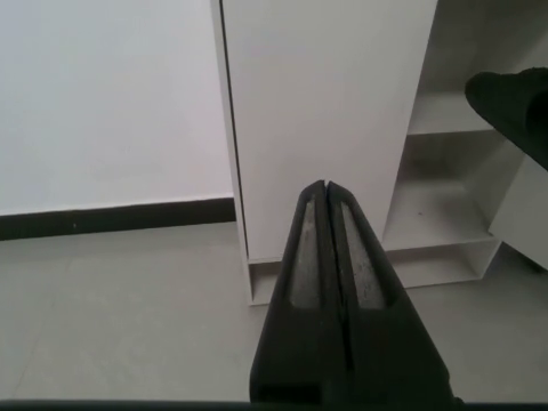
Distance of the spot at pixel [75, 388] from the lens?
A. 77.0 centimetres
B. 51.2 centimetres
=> B. 51.2 centimetres
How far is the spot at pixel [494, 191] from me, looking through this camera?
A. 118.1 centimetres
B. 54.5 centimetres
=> B. 54.5 centimetres
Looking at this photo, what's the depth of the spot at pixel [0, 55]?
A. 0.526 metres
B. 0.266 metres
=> A. 0.526 metres
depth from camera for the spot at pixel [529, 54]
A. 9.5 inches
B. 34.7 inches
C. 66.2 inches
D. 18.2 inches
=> D. 18.2 inches
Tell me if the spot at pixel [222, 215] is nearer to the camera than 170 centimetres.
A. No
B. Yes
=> B. Yes
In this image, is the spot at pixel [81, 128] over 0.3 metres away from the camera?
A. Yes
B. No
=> A. Yes
